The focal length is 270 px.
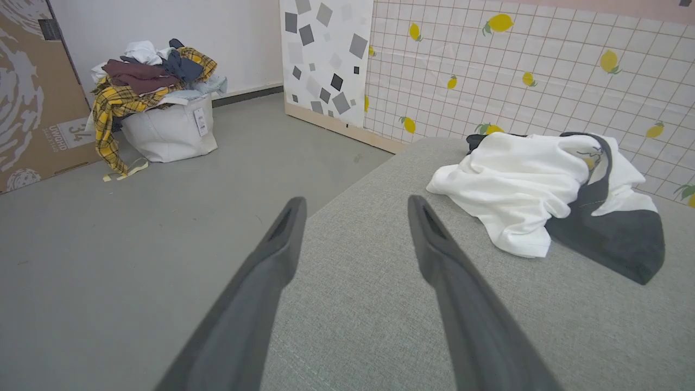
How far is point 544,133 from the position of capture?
0.862 metres

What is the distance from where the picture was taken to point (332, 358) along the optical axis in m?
0.194

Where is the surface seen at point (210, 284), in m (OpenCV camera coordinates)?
(-0.336, 0.247, 0.662)

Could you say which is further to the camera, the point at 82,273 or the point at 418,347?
the point at 82,273

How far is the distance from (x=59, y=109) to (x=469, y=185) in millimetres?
1385

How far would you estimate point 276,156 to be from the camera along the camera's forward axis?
1225 mm

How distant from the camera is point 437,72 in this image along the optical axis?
3.244ft

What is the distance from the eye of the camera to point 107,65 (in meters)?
0.915

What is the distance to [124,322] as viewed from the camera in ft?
1.867

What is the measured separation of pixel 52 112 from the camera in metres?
0.926

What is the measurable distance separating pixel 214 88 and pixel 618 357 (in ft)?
4.391

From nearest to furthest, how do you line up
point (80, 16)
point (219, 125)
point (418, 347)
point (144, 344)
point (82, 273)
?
point (418, 347)
point (144, 344)
point (82, 273)
point (80, 16)
point (219, 125)

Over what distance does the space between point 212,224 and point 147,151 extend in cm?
54.9

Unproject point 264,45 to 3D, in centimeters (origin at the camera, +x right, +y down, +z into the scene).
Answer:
(-52.2, -91.3, 172.1)

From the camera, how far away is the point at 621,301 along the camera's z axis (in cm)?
22.7

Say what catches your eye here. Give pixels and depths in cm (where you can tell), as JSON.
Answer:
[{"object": "white bag", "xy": [168, 132], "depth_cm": 104.4}, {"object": "cardboard box", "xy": [33, 108]}]

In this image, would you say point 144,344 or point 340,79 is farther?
point 340,79

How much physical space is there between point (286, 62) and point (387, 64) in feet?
1.915
